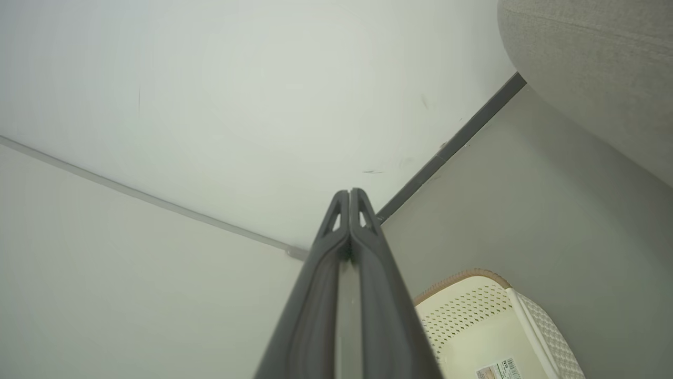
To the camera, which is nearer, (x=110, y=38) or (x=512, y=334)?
(x=512, y=334)

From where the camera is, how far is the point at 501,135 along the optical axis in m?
0.683

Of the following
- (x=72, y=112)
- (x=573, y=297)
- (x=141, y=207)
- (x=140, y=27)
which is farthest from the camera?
(x=141, y=207)

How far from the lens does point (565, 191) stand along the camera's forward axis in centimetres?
49.5

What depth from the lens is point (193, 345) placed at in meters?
0.695

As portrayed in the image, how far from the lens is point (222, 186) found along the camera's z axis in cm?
90.3

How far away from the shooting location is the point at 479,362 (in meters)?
0.499

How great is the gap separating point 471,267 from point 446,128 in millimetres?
397

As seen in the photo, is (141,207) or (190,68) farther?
(141,207)

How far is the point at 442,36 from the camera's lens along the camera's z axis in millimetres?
611

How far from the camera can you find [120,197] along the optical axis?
0.864 m

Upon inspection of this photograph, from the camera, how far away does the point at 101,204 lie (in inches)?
32.01

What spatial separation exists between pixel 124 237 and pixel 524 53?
107.2 centimetres

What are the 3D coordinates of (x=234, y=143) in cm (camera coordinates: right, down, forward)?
(-31.1, -13.6, 79.5)

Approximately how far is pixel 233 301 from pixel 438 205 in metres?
0.719

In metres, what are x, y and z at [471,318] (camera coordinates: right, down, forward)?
(0.280, 0.269, 0.527)

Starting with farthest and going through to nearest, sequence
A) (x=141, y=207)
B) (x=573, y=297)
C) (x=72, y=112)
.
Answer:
(x=141, y=207), (x=72, y=112), (x=573, y=297)

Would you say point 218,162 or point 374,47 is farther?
point 218,162

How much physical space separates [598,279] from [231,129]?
2.887ft

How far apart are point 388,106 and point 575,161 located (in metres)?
0.436

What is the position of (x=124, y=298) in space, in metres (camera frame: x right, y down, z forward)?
(-0.577, 0.300, 0.684)

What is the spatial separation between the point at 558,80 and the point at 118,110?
3.214ft

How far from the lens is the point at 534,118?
0.613 metres
